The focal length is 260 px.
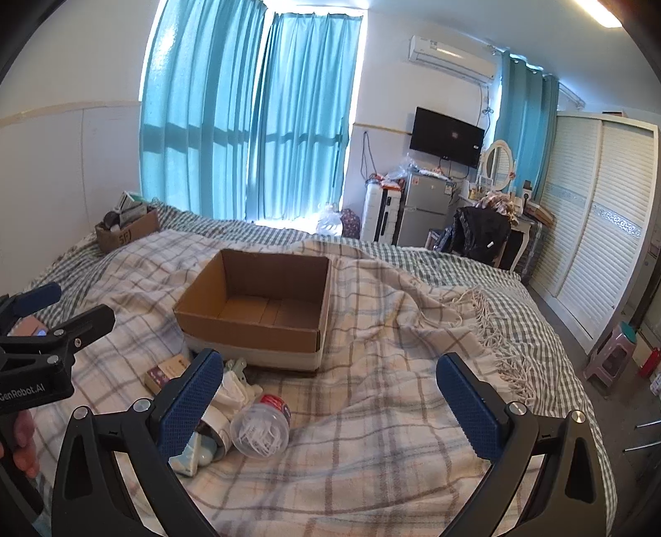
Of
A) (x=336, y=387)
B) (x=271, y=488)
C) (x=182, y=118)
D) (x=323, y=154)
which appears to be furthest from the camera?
(x=323, y=154)

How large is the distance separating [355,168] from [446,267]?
1.888 meters

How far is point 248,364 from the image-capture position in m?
0.353

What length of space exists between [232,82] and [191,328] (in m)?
1.945

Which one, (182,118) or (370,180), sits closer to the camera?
(182,118)

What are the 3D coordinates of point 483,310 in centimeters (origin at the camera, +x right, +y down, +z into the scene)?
(32.4, 8.5, 46.8)

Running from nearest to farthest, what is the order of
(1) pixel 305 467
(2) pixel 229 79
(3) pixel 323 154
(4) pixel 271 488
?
(4) pixel 271 488 → (1) pixel 305 467 → (2) pixel 229 79 → (3) pixel 323 154

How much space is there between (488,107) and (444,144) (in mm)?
708

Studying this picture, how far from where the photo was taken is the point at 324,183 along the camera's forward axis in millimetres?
2509

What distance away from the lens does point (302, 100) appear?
6.909 ft

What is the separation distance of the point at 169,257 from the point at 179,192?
939mm

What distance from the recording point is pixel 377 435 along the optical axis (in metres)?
0.220

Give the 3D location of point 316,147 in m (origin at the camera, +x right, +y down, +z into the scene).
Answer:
(-0.135, -1.198, 2.334)

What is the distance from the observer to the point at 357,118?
6.868ft

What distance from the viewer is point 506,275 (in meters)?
0.729

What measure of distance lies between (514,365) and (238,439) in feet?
1.300

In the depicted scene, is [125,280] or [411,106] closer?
[125,280]

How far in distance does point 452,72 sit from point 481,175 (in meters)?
1.082

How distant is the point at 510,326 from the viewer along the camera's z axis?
40.8 cm

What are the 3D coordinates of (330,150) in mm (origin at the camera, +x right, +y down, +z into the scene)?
(4, -1169, 2354)

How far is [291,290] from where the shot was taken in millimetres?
502

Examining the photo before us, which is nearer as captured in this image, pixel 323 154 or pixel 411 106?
pixel 411 106

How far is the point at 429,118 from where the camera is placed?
6.348 feet
